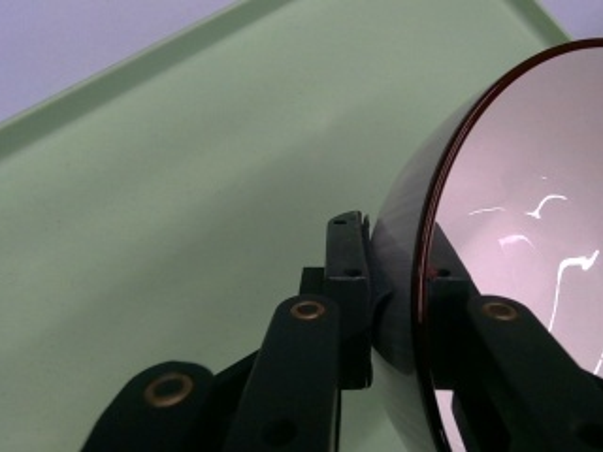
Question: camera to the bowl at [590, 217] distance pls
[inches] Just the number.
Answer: 6.4

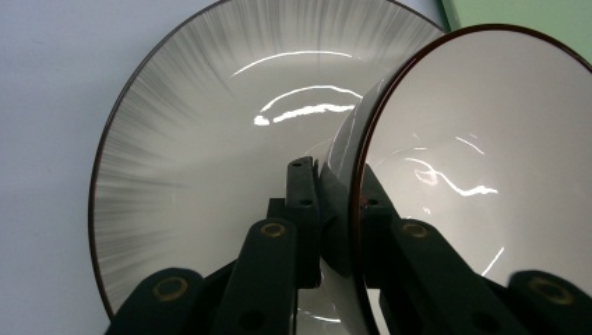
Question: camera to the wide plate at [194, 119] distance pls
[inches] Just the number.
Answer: 7.5

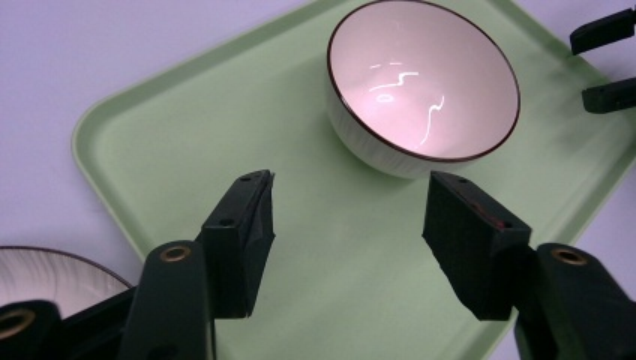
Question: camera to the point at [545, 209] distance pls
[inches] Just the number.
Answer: 11.4

